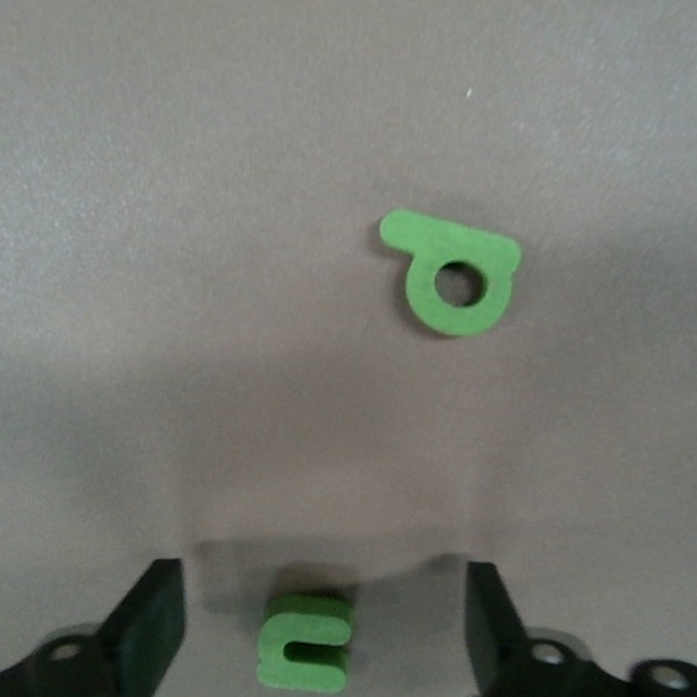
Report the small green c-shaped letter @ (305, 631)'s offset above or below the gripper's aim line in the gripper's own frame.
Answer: 0.1 cm down
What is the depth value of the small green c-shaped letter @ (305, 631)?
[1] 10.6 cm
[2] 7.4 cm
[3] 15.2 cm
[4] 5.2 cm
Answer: [3] 15.2 cm
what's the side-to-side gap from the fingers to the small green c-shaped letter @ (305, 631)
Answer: 0.4 cm left
